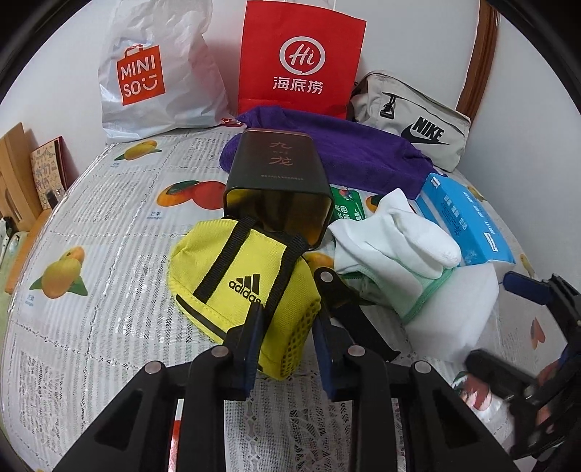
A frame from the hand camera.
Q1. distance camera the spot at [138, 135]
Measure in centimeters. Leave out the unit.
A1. 30.1

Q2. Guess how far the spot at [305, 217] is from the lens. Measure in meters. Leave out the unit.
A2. 0.167

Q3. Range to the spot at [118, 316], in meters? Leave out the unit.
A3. 0.127

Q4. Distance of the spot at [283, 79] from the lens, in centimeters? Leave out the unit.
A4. 33.2

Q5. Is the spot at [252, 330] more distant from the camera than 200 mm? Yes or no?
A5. No.

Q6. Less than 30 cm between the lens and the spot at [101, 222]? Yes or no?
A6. Yes.

